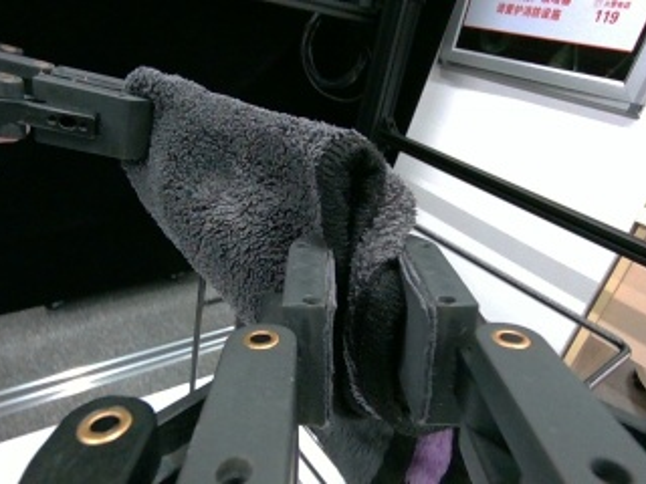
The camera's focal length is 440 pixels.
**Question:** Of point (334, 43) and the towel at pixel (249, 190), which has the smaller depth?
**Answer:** The towel at pixel (249, 190)

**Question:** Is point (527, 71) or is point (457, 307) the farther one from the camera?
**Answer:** Point (527, 71)

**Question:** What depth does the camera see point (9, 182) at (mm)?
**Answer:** ~1044 mm

